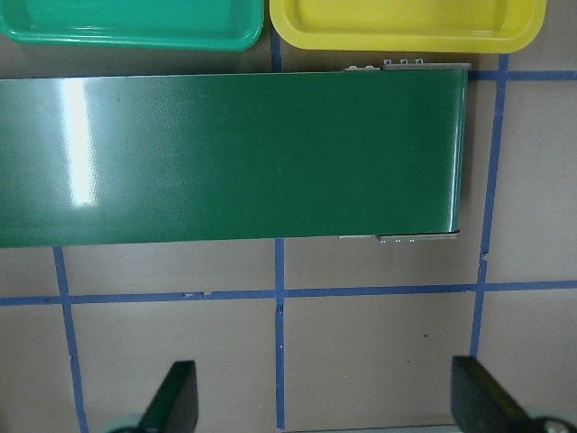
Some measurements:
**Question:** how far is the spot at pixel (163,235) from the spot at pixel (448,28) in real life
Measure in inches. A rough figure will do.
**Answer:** around 14 inches

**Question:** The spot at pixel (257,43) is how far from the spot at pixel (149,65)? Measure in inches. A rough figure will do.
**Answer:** around 4 inches

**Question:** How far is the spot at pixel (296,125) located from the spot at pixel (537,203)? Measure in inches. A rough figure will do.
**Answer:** around 12 inches

